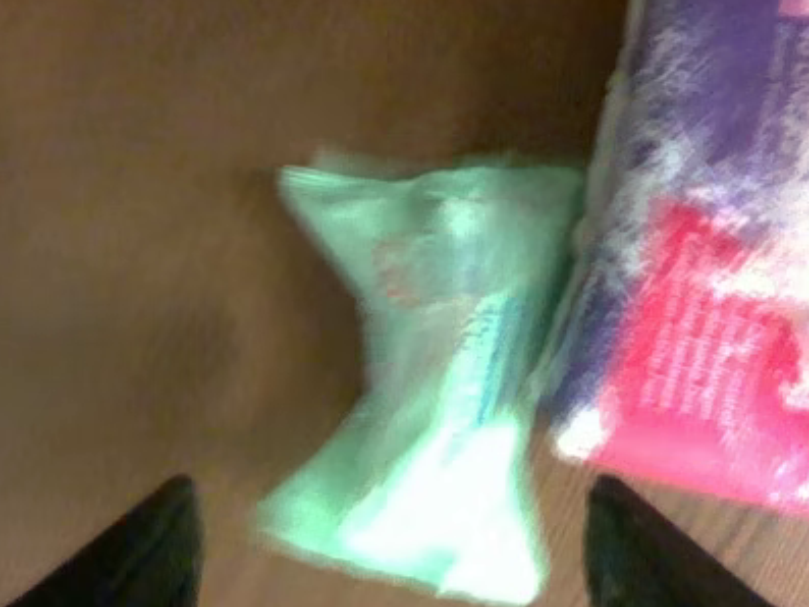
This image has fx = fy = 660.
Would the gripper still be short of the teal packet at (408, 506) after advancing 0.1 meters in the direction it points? No
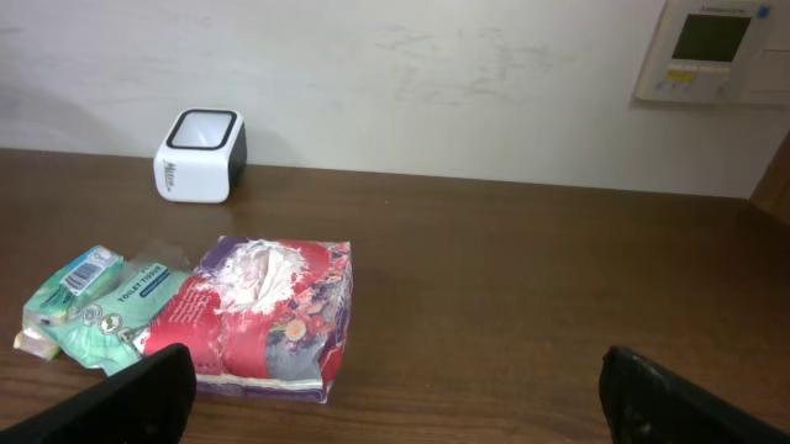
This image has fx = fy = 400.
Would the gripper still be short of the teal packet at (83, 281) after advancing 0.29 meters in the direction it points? No
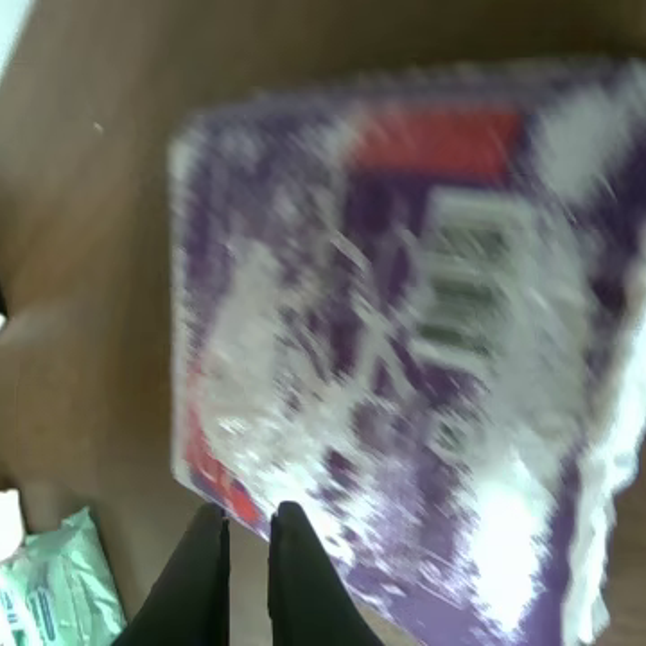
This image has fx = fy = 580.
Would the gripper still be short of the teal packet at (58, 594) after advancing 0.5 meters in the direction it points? No
